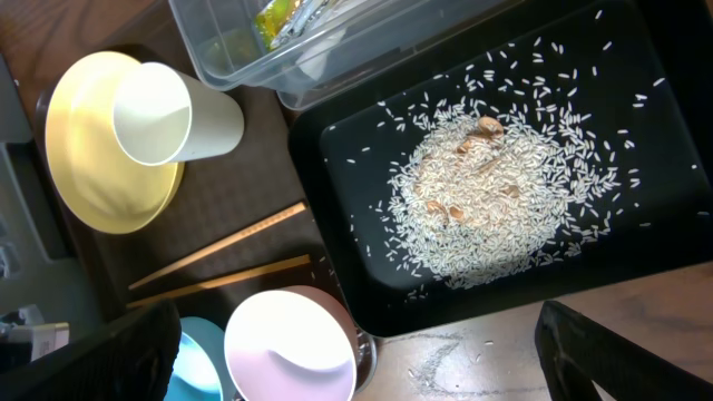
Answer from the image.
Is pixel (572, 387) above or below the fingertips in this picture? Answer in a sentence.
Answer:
In the picture, pixel (572, 387) is below the fingertips.
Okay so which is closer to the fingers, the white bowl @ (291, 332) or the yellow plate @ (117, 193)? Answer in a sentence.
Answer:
The fingertips lie closer to one of the white bowl @ (291, 332) and the yellow plate @ (117, 193): the white bowl.
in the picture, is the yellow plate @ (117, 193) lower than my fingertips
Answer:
No.
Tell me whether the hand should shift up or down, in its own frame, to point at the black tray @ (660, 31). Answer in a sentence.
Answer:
For pointing at the black tray @ (660, 31), the required vertical shift in gripper coordinates is up.
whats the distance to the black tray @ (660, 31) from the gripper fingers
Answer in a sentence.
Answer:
Right now, the black tray @ (660, 31) is 28.1 cm from the gripper tips.
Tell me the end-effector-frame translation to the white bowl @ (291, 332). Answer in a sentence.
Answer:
In the end effector's own frame, reaching the white bowl @ (291, 332) takes a move of 5.9 cm left, 18.4 cm down and 18.4 cm forward.
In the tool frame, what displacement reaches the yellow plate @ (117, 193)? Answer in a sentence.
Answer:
In the end effector's own frame, reaching the yellow plate @ (117, 193) takes a move of 25.9 cm left, 8.6 cm down and 28.5 cm forward.
